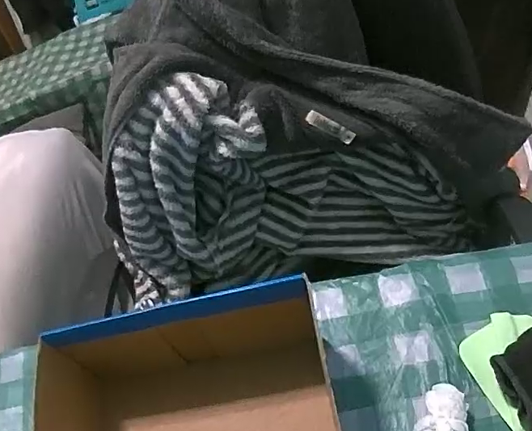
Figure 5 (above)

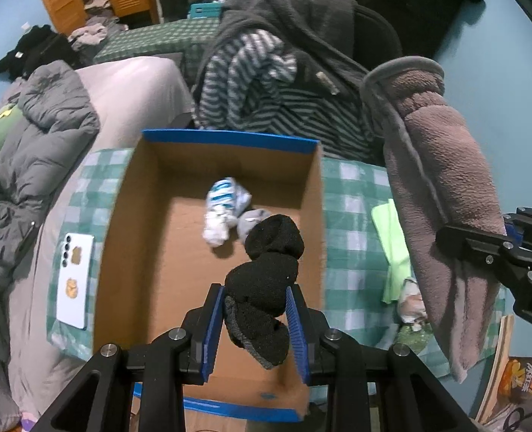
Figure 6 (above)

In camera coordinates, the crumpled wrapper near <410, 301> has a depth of 0.9 feet.
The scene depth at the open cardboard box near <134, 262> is 0.9 feet.
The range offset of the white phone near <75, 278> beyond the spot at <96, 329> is 0.3 feet.
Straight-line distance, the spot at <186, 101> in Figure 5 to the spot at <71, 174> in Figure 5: 2.6 feet.
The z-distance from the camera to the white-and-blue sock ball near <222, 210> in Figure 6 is 1.0 feet.
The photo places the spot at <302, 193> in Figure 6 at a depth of 1.1 feet.
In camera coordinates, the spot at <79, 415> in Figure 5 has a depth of 1.3 feet.
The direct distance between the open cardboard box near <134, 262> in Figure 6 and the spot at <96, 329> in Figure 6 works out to 0.4 feet.
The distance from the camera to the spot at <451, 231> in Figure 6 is 0.3 feet.
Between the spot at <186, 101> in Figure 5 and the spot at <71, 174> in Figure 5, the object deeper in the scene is the spot at <71, 174> in Figure 5.
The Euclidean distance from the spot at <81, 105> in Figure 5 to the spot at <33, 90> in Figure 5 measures 0.6 feet.
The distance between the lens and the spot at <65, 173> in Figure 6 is 1.9 feet.
